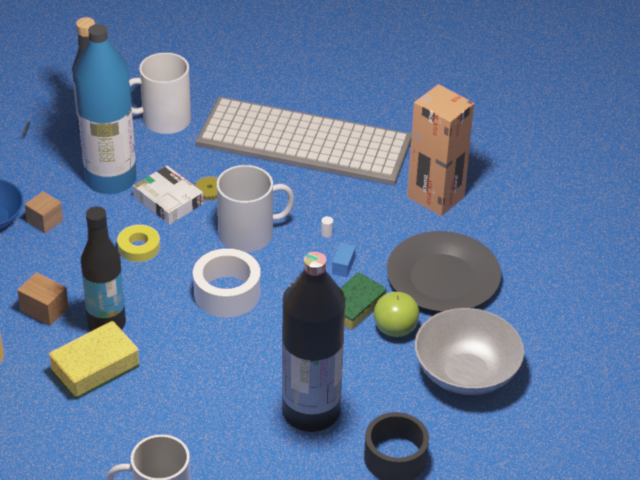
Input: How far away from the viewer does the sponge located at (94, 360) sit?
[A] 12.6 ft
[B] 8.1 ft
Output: B
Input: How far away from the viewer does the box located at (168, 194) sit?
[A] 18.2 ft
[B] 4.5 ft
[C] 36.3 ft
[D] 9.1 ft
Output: D
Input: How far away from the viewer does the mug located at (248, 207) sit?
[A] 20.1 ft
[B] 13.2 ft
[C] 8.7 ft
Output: C
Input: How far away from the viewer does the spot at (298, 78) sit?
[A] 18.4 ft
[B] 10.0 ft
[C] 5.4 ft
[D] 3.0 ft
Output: B
